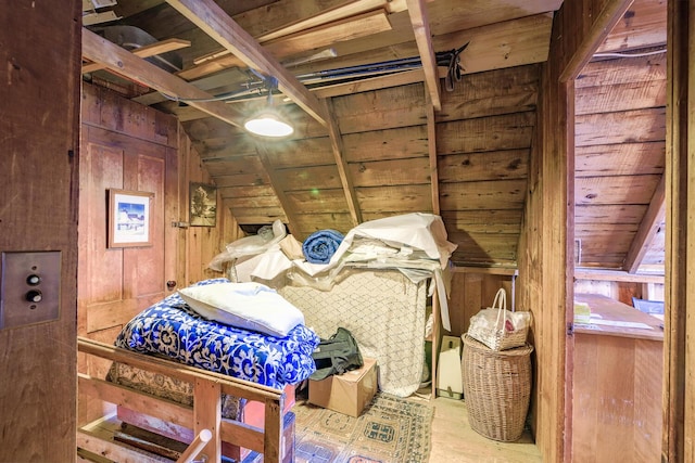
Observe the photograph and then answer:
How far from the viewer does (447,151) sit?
2236mm

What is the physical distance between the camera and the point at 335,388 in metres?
2.17

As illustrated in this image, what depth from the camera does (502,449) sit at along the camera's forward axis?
186cm

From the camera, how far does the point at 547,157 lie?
1.65 meters

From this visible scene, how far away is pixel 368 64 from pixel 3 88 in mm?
1648

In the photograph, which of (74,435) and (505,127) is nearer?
(74,435)

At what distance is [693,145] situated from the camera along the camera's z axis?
68 cm

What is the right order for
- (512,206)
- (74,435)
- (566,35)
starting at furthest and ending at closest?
(512,206) → (566,35) → (74,435)

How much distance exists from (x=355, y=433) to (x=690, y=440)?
1669mm

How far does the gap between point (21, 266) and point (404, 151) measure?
2.13 meters

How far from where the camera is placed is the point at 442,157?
7.47ft

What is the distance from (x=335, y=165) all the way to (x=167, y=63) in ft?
4.16

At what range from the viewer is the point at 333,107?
2.22 meters

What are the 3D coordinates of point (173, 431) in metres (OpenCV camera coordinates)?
(-0.74, 0.84, 1.31)

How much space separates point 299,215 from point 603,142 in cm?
235

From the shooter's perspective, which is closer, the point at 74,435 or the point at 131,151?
the point at 74,435

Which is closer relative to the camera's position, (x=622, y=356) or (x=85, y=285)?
(x=622, y=356)

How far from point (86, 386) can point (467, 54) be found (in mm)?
2502

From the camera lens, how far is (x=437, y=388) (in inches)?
95.9

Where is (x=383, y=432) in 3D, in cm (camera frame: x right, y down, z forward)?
(23, 128, 197)

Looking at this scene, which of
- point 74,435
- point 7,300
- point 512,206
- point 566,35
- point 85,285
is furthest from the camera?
point 512,206

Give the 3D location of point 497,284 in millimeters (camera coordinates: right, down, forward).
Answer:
(1342, 475, 2768)

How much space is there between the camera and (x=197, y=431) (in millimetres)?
1171
